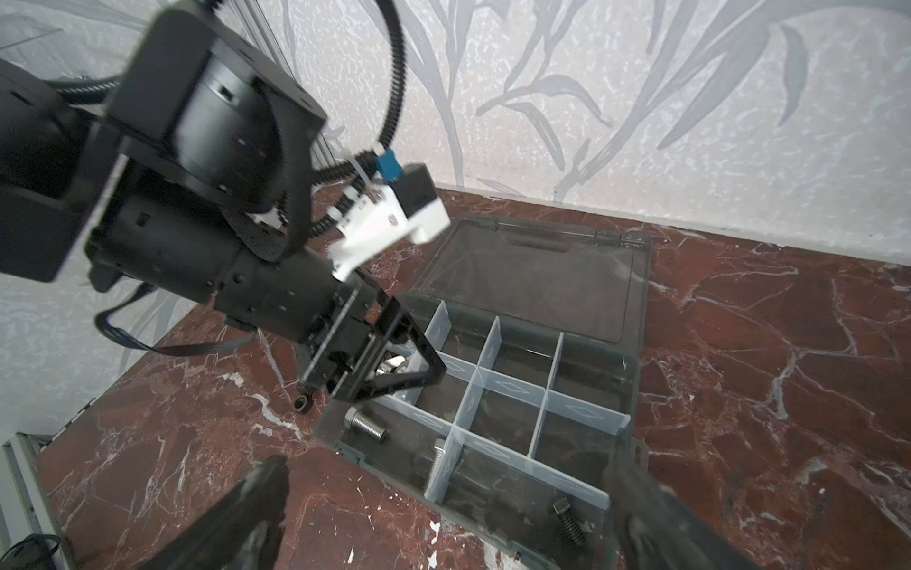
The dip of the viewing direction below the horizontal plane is 49°.
